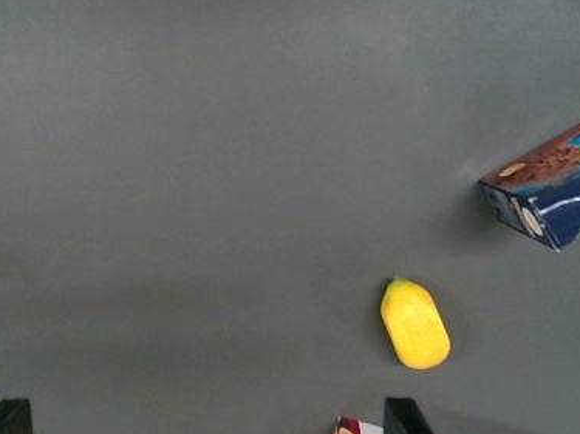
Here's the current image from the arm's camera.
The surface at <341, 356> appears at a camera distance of 562 mm.
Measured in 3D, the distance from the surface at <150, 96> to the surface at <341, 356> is 294 mm.
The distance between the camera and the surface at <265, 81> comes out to 517 mm.
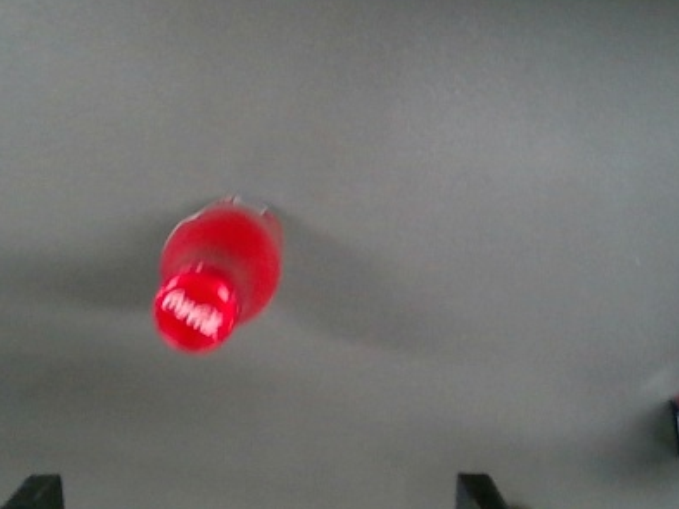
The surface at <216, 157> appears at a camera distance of 387 mm.
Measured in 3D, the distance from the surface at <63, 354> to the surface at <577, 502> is 342 mm.
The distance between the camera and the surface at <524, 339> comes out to 421 mm.
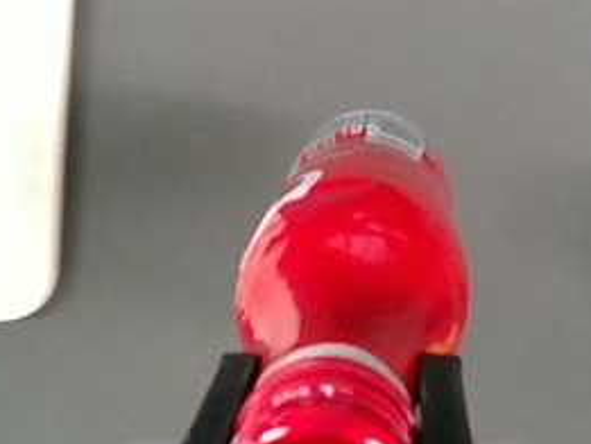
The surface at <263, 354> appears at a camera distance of 165 mm.
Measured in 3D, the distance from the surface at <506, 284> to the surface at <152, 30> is 242 mm.
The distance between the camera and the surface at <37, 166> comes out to 504 mm.
